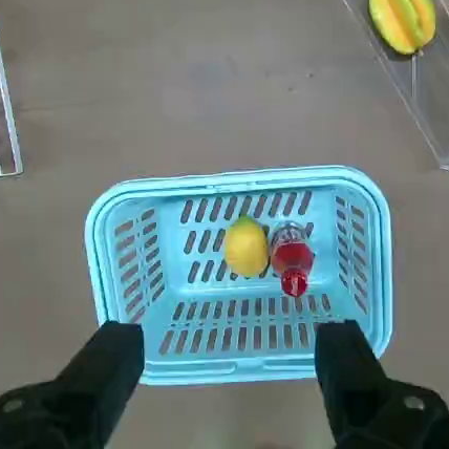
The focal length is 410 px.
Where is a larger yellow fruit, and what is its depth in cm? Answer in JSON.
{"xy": [402, 11], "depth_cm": 49.0}
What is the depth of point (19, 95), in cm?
58.4
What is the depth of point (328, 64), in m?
0.563
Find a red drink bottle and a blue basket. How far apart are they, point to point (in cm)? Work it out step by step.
Red drink bottle: at (290, 259), depth ≈ 46.0 cm
Blue basket: at (370, 260), depth ≈ 44.3 cm
Offset across the image ≈ 8.7 cm
Depth offset = 46.0 − 44.3 = 1.7 cm
Distance = √(offset across the image² + depth offset²) = √(8.7² + 1.7²) = 8.9 cm
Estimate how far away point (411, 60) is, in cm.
55.8
